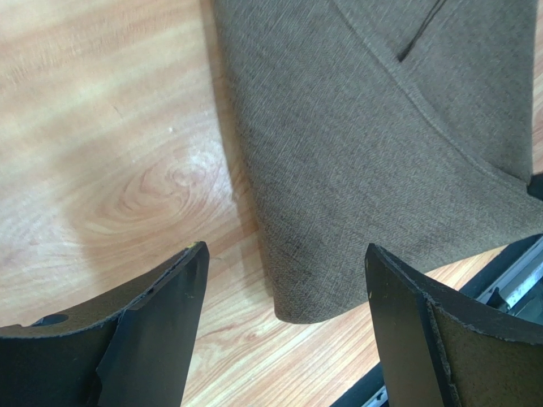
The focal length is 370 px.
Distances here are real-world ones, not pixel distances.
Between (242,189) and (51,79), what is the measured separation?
0.09 metres

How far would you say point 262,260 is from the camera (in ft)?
0.65

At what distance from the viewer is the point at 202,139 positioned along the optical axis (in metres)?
0.18

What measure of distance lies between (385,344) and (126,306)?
3.10 inches

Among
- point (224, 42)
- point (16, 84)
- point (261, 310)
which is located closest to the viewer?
point (16, 84)

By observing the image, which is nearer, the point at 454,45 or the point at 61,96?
the point at 61,96

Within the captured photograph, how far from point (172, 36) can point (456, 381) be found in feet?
0.55

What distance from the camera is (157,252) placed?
17.4cm

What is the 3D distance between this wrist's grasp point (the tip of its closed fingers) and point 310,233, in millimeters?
37

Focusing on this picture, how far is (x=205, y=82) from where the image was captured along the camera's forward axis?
175 mm

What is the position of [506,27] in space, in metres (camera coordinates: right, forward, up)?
(0.164, 0.248, 0.123)

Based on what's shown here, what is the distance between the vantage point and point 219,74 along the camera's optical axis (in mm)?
177

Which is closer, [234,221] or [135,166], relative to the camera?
[135,166]

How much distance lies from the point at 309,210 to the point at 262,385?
0.10 m

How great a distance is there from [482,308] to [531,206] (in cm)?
19.3

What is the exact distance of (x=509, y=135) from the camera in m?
0.24

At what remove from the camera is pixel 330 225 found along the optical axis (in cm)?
18.8

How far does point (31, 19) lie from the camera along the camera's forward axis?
14.6 centimetres

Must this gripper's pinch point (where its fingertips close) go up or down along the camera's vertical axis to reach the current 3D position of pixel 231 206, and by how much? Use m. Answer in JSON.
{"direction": "up", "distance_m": 0.019}

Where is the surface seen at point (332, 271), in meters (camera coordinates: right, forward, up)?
(0.031, 0.186, -0.035)

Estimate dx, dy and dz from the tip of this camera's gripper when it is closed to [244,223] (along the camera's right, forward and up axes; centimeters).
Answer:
(-2.0, 4.1, 1.0)

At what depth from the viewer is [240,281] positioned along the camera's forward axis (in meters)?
0.19

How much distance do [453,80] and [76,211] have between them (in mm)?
232

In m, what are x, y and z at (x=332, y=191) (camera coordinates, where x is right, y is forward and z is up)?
(0.032, 0.189, 0.006)

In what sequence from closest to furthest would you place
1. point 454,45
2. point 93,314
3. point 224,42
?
point 93,314 → point 224,42 → point 454,45

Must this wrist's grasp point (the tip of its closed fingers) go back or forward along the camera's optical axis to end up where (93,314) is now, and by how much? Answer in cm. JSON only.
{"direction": "back", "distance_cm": 6.9}

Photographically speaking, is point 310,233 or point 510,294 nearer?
point 310,233
